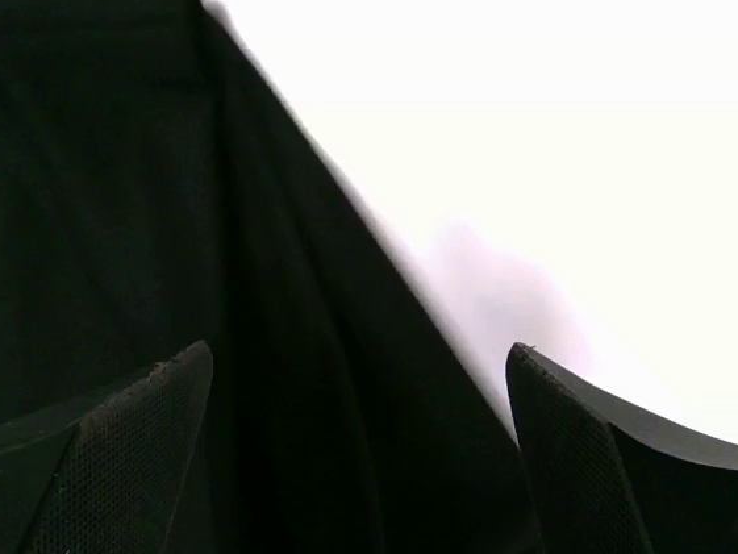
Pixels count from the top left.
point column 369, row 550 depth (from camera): 208 millimeters
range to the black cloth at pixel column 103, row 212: 186 millimeters
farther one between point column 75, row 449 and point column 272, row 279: Point column 272, row 279
